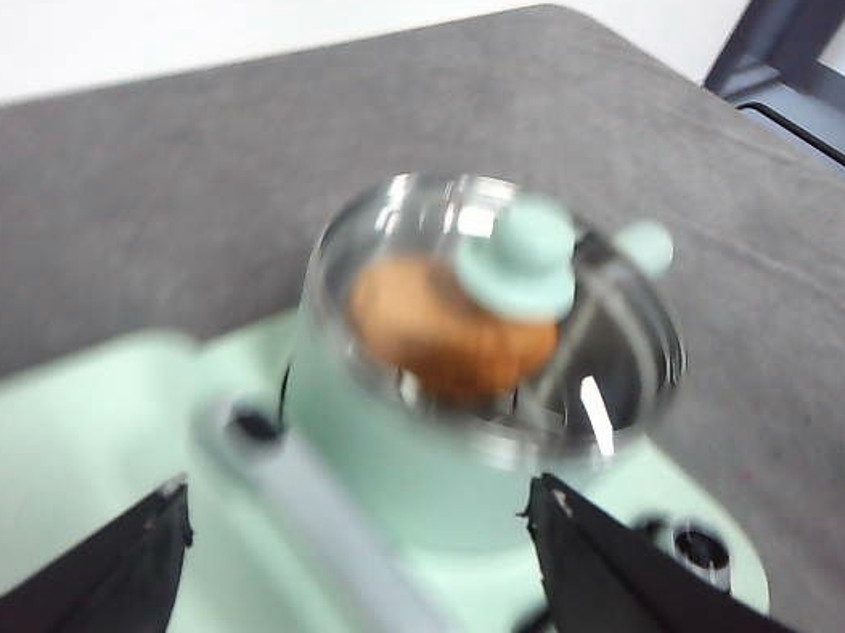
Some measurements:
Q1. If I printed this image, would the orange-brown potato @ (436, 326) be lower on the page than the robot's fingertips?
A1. no

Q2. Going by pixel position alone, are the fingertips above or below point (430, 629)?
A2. above

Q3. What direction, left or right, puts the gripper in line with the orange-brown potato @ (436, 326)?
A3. right

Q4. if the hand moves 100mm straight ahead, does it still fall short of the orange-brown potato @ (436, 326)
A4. yes

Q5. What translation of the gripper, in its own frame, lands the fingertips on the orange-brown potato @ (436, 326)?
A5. right by 30mm, down by 36mm, forward by 178mm

